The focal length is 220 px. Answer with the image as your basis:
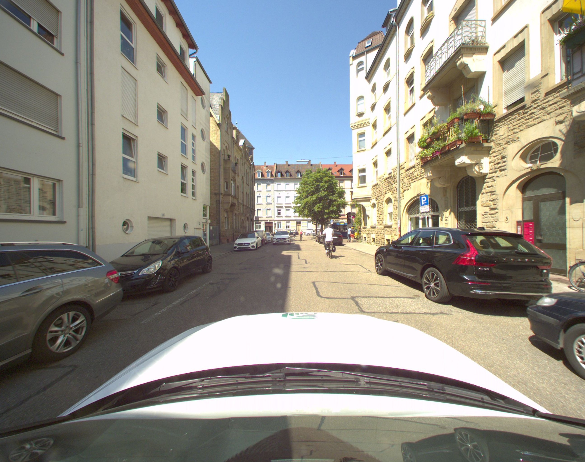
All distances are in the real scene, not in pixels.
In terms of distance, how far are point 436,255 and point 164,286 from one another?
6411 mm

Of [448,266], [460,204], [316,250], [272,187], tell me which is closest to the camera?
[448,266]

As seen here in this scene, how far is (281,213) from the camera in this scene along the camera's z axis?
6076 centimetres

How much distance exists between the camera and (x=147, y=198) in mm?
11570

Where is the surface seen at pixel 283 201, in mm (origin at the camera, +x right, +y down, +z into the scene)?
(-3611, -7644, 60691)

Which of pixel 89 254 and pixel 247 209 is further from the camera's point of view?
pixel 247 209

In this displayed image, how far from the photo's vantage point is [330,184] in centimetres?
3208

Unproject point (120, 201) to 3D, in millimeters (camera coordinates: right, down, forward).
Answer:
(-7871, -1249, 9778)

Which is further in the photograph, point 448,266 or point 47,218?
point 47,218

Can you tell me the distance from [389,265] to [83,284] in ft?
22.7

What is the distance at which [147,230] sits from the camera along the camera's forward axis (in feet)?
38.8

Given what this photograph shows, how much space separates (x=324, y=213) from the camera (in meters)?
32.3

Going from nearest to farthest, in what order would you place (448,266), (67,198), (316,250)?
(448,266), (67,198), (316,250)

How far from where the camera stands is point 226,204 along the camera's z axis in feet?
78.5

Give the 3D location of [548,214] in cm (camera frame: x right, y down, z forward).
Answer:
(745, -46, 648)

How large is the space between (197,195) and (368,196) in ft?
49.8

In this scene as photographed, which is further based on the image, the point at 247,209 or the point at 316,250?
the point at 247,209

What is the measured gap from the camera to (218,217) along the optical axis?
23.1 m

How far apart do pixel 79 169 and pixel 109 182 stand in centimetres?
139

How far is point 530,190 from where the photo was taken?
23.0 feet

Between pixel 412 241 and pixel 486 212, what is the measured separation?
4.82m

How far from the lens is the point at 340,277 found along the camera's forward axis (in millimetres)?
6904

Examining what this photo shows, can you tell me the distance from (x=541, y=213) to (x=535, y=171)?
1.28 m
